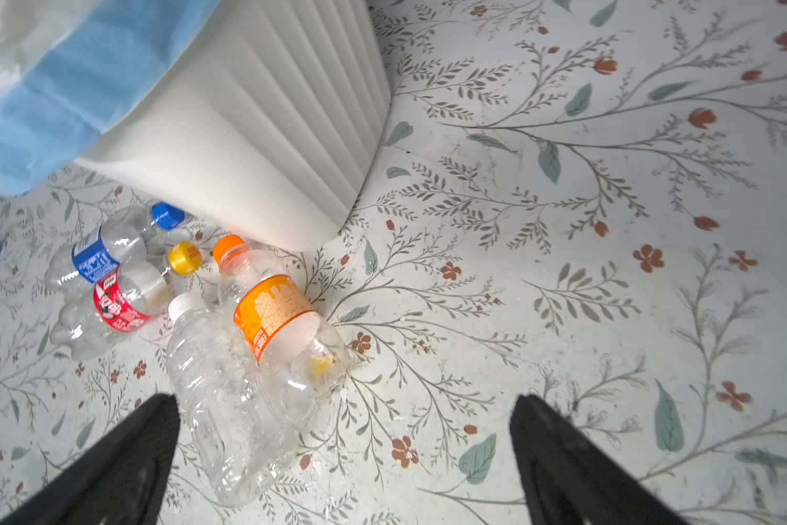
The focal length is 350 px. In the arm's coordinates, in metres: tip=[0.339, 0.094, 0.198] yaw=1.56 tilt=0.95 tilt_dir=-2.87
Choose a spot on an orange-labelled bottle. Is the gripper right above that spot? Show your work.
Orange-labelled bottle: at (275, 314)
Where the gripper would land: (435, 395)
Error right in the picture ≈ -0.103 m
Error up in the picture ≈ 0.052 m
Picture right, in the arm's axes = (cos(yaw), sin(yaw)) = (cos(1.56), sin(1.56)) = (0.011, 1.000)
Picture up, in the arm's axes = (-sin(yaw), cos(yaw)) = (-1.000, 0.011)
Move = error right × picture right + error up × picture up = -0.103 × (0.011, 1.000) + 0.052 × (-1.000, 0.011) = (-0.053, -0.102) m
Goal = tip + move = (0.339, 0.094) + (-0.053, -0.102) = (0.286, -0.008) m
Length of the move = √((-0.053)² + (-0.102)²) = 0.115 m
Lined up (within 0.02 m)? 0.115 ≥ 0.02, so no
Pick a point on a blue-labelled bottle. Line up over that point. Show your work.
Blue-labelled bottle: at (96, 256)
Where the gripper would land: (435, 395)
Error right in the picture ≈ -0.326 m
Error up in the picture ≈ 0.122 m
Picture right, in the arm's axes = (cos(yaw), sin(yaw)) = (cos(1.56), sin(1.56)) = (0.011, 1.000)
Picture up, in the arm's axes = (-sin(yaw), cos(yaw)) = (-1.000, 0.011)
Move = error right × picture right + error up × picture up = -0.326 × (0.011, 1.000) + 0.122 × (-1.000, 0.011) = (-0.126, -0.325) m
Goal = tip + move = (0.339, 0.094) + (-0.126, -0.325) = (0.213, -0.231) m
Length of the move = √((-0.126)² + (-0.325)²) = 0.349 m
Already lined up (within 0.02 m)? 0.349 ≥ 0.02, so no
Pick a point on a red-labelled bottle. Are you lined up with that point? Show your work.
Red-labelled bottle: at (118, 306)
Where the gripper would land: (435, 395)
Error right in the picture ≈ -0.280 m
Error up in the picture ≈ 0.071 m
Picture right, in the arm's axes = (cos(yaw), sin(yaw)) = (cos(1.56), sin(1.56)) = (0.011, 1.000)
Picture up, in the arm's axes = (-sin(yaw), cos(yaw)) = (-1.000, 0.011)
Move = error right × picture right + error up × picture up = -0.280 × (0.011, 1.000) + 0.071 × (-1.000, 0.011) = (-0.074, -0.279) m
Goal = tip + move = (0.339, 0.094) + (-0.074, -0.279) = (0.265, -0.185) m
Length of the move = √((-0.074)² + (-0.279)²) = 0.289 m
Lined up (within 0.02 m)? 0.289 ≥ 0.02, so no
